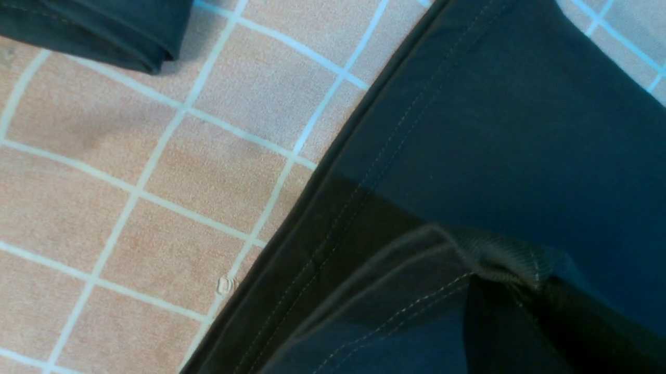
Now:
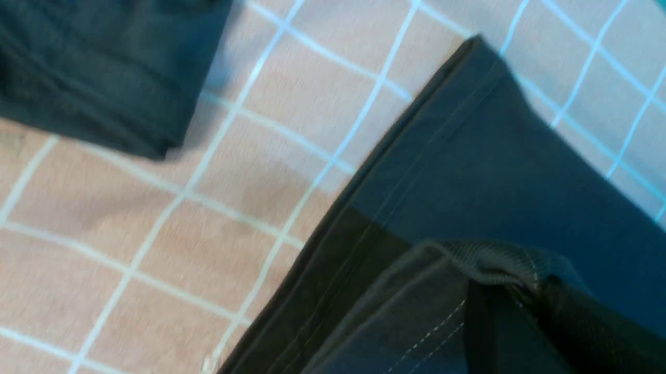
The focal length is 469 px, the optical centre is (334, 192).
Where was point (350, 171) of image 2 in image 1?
[364, 85]
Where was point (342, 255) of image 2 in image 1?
[355, 176]
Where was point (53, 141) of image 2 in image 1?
[44, 54]
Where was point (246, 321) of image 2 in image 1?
[261, 242]
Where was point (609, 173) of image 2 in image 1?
[651, 87]
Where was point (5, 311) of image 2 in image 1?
[15, 231]
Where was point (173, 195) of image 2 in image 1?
[173, 111]
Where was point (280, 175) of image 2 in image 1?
[286, 90]
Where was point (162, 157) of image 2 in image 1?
[158, 69]
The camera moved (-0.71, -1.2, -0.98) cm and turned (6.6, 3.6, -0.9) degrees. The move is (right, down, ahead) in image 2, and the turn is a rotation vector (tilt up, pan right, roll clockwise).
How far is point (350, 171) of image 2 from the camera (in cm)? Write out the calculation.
In image 1: (364, 85)
Lens distortion: small
With the camera's turn undone = (364, 85) rotated by (-6.6, -3.6, 0.9) degrees = (335, 141)
Shift in y = 141 - 171 = -30 px
Pixels from centre = 141 - 192 = -51 px
Depth = (focal length * move down - pixels from centre * move ahead) / shift = (469 * (-1.2) - (-51) * (-0.98)) / (-30) = (-562.8 - 49.98) / (-30) = -612.78 / (-30) = 20.4 cm
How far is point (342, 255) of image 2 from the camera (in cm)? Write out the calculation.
In image 1: (355, 176)
Lens distortion: small
With the camera's turn undone = (355, 176) rotated by (-6.6, -3.6, 0.9) degrees = (325, 230)
Shift in y = 230 - 255 = -25 px
Pixels from centre = 230 - 192 = 38 px
Depth = (focal length * move down - pixels from centre * move ahead) / shift = (469 * (-1.2) - 38 * (-0.98)) / (-25) = (-562.8 - (-37.24)) / (-25) = -525.56 / (-25) = 21.0 cm
